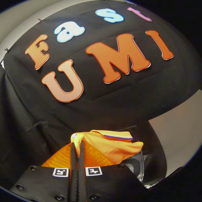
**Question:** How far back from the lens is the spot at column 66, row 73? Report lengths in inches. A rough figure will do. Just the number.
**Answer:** 24

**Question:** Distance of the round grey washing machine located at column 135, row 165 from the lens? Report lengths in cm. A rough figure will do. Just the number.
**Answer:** 36

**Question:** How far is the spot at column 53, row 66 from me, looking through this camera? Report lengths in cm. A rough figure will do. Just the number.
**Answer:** 61

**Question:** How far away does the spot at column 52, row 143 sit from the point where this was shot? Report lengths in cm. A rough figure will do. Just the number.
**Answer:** 75

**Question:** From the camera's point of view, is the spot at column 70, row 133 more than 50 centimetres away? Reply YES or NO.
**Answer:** YES

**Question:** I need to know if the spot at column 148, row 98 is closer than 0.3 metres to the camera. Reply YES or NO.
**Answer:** NO

